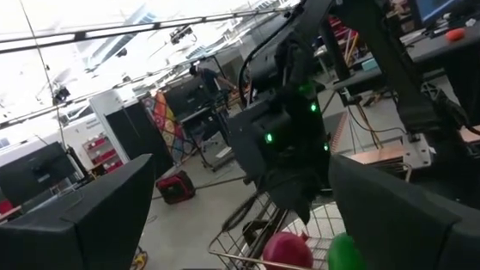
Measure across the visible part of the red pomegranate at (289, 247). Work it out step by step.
True size ≈ 7.3 cm
Opposite edges: (266, 244), (311, 251)
Size in pixels = sqrt((311 - 266)^2 + (251 - 244)^2) = 46 px
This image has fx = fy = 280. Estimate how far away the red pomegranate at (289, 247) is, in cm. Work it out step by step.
Distance from the camera = focal length * true size / size in pixels = 280 * 7.3 / 46 = 44.4 cm
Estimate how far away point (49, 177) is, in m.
2.887
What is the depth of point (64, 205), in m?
0.066
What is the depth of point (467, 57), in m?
0.780
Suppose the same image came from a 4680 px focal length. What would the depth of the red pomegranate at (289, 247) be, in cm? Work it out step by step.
Distance from the camera = focal length * true size / size in pixels = 4680 * 7.3 / 46 = 742.7 cm
